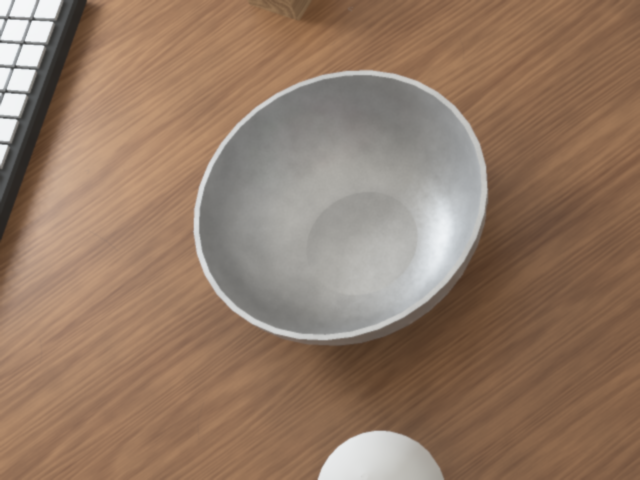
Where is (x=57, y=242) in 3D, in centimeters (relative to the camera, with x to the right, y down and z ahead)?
(-16.4, 0.2, 93.4)

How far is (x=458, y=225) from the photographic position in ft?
2.76

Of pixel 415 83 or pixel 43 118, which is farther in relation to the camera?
pixel 43 118

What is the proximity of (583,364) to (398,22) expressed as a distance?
0.26 metres

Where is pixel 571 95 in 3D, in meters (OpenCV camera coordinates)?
(0.148, -0.085, 0.877)

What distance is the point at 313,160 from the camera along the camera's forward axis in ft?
2.92

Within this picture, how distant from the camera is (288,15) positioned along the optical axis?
960mm

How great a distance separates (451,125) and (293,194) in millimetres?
109

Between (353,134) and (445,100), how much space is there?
74mm

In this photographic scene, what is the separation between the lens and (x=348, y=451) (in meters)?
0.75

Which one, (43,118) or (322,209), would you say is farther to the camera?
(43,118)

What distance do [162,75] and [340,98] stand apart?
0.501 ft

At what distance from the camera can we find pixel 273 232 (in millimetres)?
880

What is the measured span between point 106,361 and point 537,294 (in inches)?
10.14

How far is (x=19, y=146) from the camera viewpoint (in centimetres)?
95.9

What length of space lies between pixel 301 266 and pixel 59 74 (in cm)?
23.8

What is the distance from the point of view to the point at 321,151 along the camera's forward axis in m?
0.89

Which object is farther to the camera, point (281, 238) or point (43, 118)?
point (43, 118)

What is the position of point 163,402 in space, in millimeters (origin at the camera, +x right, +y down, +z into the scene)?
(-90, 94, 862)

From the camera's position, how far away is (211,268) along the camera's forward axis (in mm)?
831

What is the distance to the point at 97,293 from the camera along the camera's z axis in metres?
0.91
